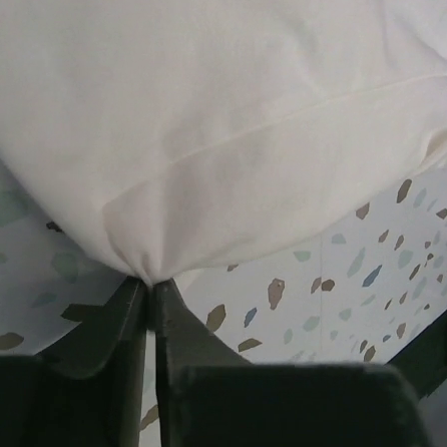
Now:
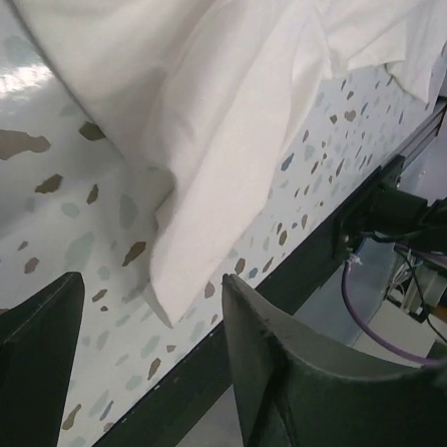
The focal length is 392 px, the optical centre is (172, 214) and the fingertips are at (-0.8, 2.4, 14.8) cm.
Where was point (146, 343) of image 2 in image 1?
out of view
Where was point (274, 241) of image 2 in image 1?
[356, 360]
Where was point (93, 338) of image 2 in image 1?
out of view
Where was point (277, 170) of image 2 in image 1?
[355, 289]
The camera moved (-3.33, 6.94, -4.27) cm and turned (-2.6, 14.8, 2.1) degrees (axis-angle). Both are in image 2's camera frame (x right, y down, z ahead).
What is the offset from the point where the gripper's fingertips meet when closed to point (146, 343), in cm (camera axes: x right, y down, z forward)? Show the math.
Same point in image 1: out of view, so can't triangulate
Depth by eye ≈ 28.0 cm
Right of the camera = (x − centre x) × depth ÷ focal length = (146 − 172) × 28.0 ÷ 392 = -1.9 cm
Down from the camera = (y − centre y) × depth ÷ focal length = (343 − 214) × 28.0 ÷ 392 = 9.2 cm
Offset = (right, down, depth) − fingertips = (-1.9, 9.2, 28.0) − (-0.8, 2.4, 14.8) = (-1.1, 6.8, 13.2) cm
If I closed now, would that point be between the fingertips? no
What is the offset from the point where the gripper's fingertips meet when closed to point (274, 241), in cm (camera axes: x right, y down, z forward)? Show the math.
Same point in image 1: (356, 360)
Lens distortion: small
Without the rotation = (356, 360) rotated by (2.6, -14.8, -2.1) degrees = (246, 325)
Disparity in y = 325 − 241 = 84 px
Pixels from centre = 325 − 214 = 111 px
Depth = (focal length × move down − pixels from centre × move ahead) ÷ disparity = (392 × 6.94 − 111 × (-4.27)) ÷ 84 = (2720.48 − (-473.97)) ÷ 84 = 3194.45 ÷ 84 = 38.0 cm
Right of the camera = (x − centre x) × depth ÷ focal length = (274 − 172) × 38.0 ÷ 392 = 9.9 cm
Down from the camera = (y − centre y) × depth ÷ focal length = (241 − 214) × 38.0 ÷ 392 = 2.6 cm
Offset = (right, down, depth) − fingertips = (9.9, 2.6, 38.0) − (-0.8, 2.4, 14.8) = (10.7, 0.2, 23.2) cm
If I closed now, would that point be between the fingertips? no
